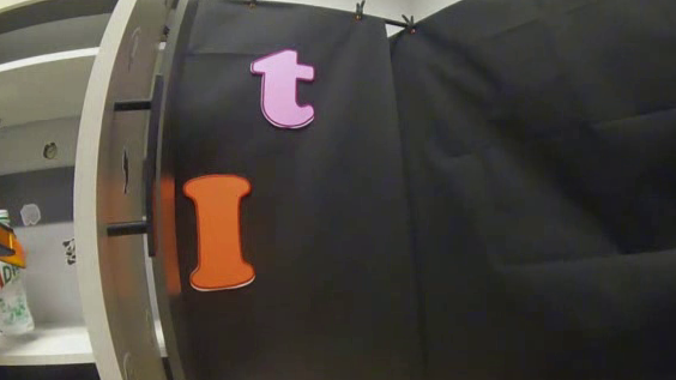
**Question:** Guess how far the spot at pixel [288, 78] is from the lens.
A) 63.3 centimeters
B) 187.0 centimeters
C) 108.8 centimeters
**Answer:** C

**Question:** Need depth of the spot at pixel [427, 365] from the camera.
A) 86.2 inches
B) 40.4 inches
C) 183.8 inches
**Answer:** B

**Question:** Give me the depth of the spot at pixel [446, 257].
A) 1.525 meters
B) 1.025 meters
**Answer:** B

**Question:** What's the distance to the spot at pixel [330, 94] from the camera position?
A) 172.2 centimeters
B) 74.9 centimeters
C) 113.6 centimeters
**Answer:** C

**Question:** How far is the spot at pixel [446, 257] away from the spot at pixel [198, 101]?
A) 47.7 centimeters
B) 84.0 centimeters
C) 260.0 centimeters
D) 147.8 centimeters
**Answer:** B

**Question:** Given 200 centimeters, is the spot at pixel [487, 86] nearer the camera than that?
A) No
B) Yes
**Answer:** B

